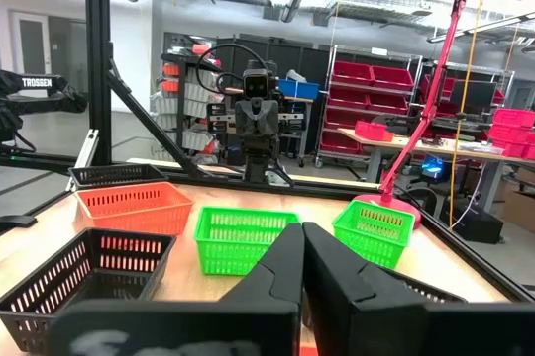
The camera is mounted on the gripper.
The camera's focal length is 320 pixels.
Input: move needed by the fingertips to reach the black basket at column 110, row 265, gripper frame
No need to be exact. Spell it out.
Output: Left by eight inches, down by seven inches, forward by nine inches
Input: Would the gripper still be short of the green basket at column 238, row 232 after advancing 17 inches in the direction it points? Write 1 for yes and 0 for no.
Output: 0
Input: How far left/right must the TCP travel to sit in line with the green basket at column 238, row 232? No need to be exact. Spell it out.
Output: Left by two inches
